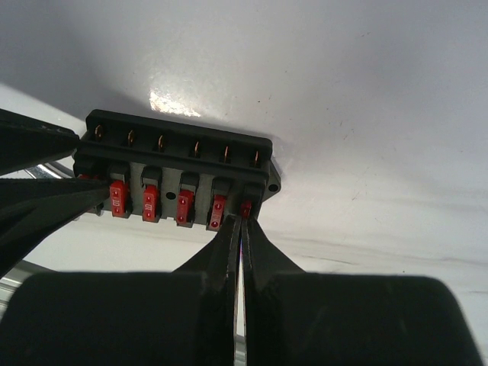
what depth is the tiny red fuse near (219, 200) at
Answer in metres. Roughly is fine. about 0.14 m
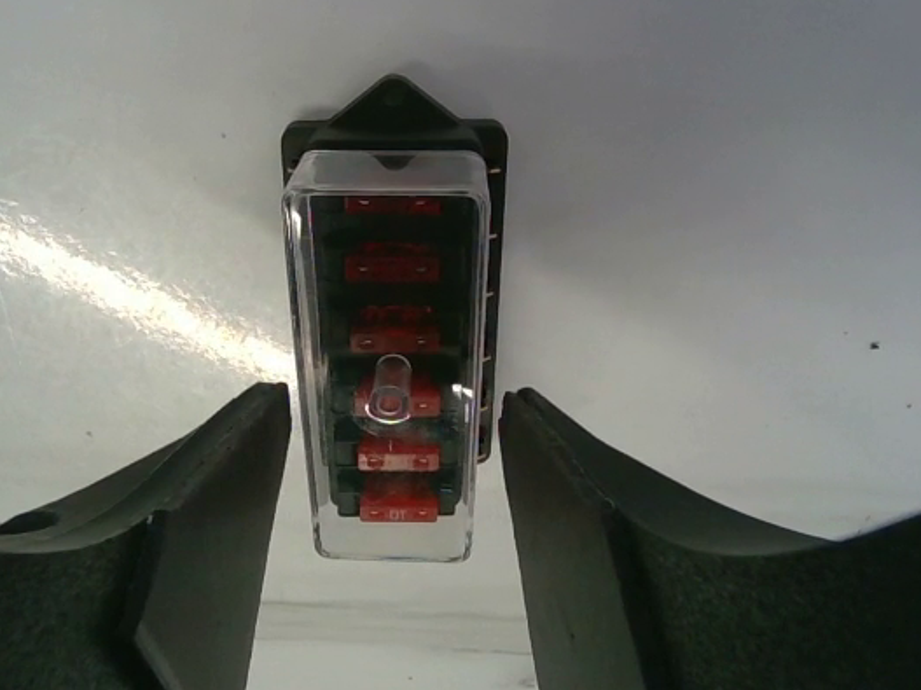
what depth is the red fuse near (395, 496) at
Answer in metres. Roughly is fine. about 0.16 m
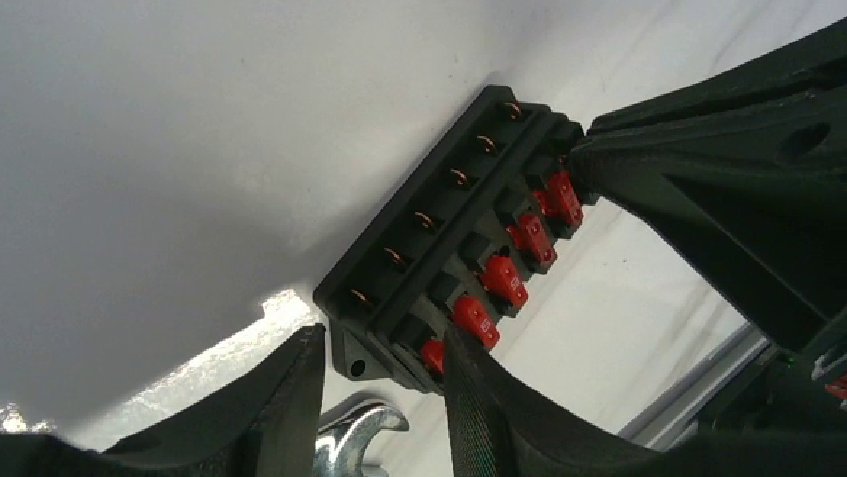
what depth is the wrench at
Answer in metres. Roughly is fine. about 0.18 m
